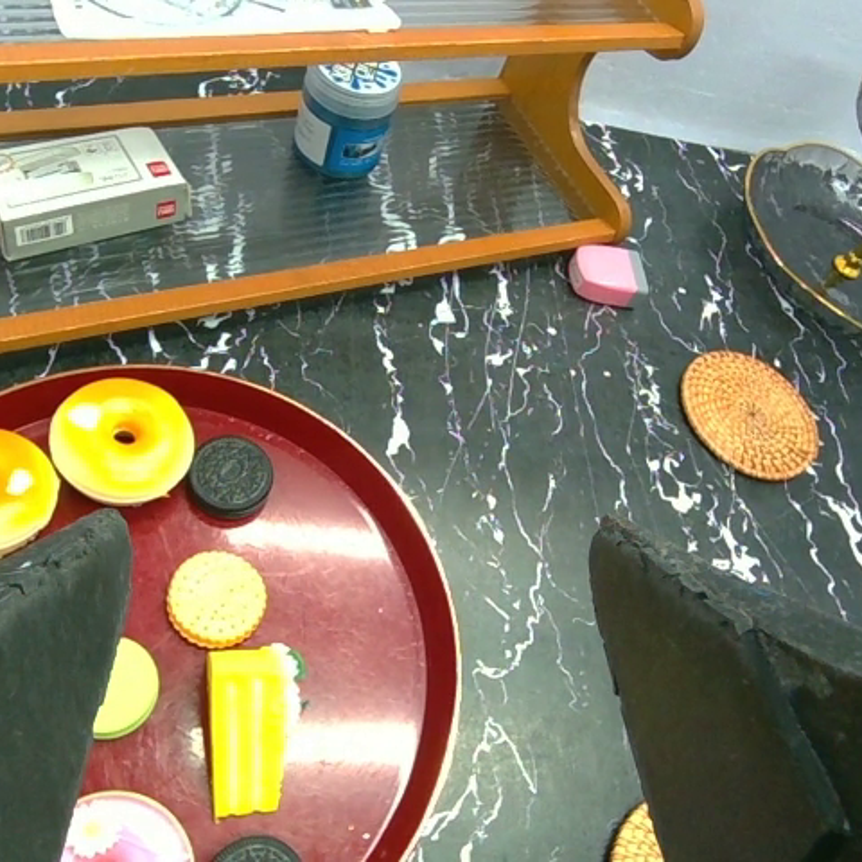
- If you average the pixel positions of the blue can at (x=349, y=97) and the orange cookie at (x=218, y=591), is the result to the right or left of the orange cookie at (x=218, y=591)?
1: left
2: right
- 2
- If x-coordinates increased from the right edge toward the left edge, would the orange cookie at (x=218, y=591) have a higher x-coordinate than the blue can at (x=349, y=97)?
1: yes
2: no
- 1
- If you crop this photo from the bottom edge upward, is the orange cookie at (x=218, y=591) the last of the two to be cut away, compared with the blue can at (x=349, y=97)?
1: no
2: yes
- 1
